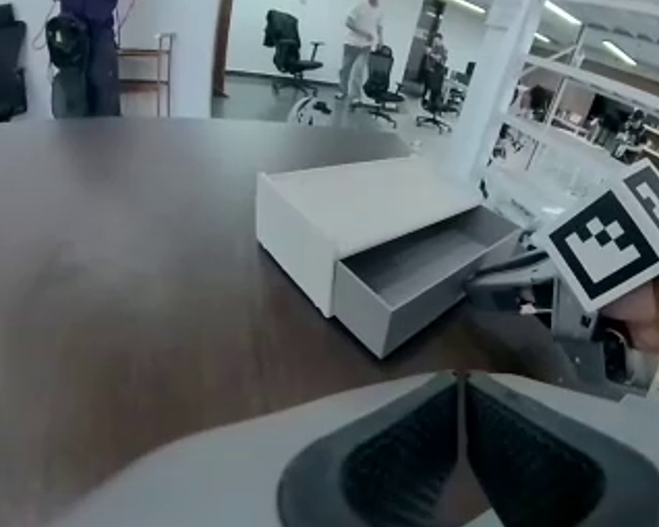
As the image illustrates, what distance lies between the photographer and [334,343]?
28.9 centimetres

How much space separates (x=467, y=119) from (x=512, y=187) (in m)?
0.63

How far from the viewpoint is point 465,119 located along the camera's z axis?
6.565ft

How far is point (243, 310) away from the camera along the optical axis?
31.5 cm

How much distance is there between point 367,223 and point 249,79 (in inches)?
208.73

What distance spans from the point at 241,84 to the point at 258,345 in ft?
16.39

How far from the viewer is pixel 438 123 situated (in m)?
4.96

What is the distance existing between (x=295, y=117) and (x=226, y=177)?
2.21 metres

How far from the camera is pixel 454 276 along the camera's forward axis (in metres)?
0.28

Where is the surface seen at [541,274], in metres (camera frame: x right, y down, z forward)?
(0.151, 0.012, 0.191)

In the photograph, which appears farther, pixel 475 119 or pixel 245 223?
pixel 475 119

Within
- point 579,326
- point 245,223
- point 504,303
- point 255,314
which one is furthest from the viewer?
point 245,223

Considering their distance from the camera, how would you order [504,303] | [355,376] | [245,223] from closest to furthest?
[504,303], [355,376], [245,223]

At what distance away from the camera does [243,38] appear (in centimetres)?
422.2

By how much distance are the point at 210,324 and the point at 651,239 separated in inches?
13.46

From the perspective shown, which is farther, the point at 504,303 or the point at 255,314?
the point at 255,314

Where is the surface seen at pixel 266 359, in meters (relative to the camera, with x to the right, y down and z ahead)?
(-0.054, 0.079, 0.274)

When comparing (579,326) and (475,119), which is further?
(475,119)

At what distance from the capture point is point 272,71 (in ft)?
15.23

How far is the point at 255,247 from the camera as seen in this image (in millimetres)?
389

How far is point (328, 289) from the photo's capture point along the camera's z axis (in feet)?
0.95

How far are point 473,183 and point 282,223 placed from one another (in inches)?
87.62

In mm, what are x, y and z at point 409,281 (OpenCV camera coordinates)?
(86, 21, 341)
